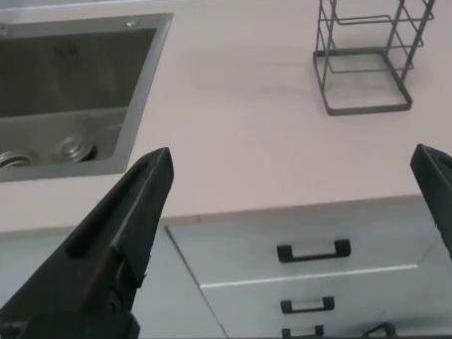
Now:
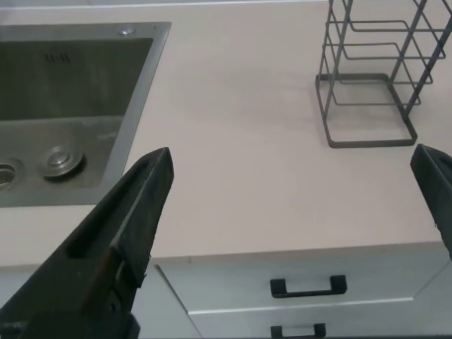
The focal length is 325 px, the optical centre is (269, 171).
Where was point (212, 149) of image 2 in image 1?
[215, 122]
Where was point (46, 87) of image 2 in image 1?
[56, 81]
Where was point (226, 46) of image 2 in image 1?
[226, 31]
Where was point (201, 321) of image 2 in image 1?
[212, 295]
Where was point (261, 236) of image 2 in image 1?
[265, 194]
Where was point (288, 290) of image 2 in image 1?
[294, 255]
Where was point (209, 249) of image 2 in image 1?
[216, 207]
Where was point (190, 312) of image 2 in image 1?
[201, 285]
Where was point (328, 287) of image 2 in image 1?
[332, 251]
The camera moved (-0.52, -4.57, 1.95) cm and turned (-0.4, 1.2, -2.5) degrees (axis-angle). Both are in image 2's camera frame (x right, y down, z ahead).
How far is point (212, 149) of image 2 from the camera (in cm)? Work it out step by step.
Match in image 1: (215, 122)
Lens distortion: small
Corrected for the turn = (215, 122) rotated by (0.4, -1.2, 2.5) degrees = (210, 117)
Disparity in y = 117 - 149 = -32 px
Pixels from centre = 117 - 171 = -54 px
Depth = (focal length * move down - pixels from centre * move ahead) / disparity = (325 * (-4.57) - (-54) * 1.95) / (-32) = (-1485.25 - (-105.3)) / (-32) = -1379.95 / (-32) = 43.1 cm
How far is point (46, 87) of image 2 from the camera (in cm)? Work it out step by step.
Match in image 1: (56, 81)
Lens distortion: small
Corrected for the turn = (56, 81) rotated by (0.4, -1.2, 2.5) degrees = (50, 68)
Disparity in y = 68 - 87 = -19 px
Pixels from centre = 68 - 171 = -103 px
Depth = (focal length * move down - pixels from centre * move ahead) / disparity = (325 * (-4.57) - (-103) * 1.95) / (-19) = (-1485.25 - (-200.85)) / (-19) = -1284.4 / (-19) = 67.6 cm
